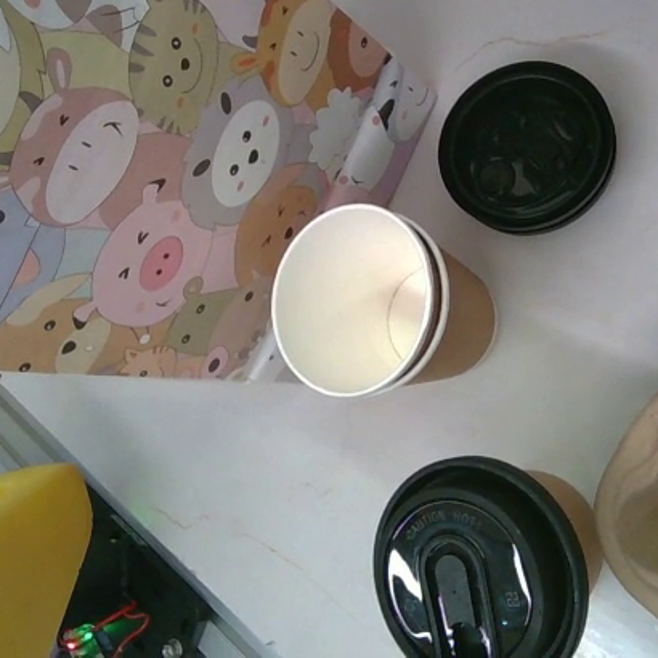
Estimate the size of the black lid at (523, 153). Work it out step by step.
True size: about 8.9 cm
Endpoints: (466, 211), (592, 85)
Size in pixels = sqrt((592 - 466)^2 + (211 - 85)^2) = 178 px
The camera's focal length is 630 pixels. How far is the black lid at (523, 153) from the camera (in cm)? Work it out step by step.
Distance = focal length * true size / size in pixels = 630 * 8.9 / 178 = 31.5 cm
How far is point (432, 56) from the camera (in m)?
0.41
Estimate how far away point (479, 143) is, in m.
0.35
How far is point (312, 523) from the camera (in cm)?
39.6
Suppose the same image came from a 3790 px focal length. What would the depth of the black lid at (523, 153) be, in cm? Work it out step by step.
Distance = focal length * true size / size in pixels = 3790 * 8.9 / 178 = 189.5 cm
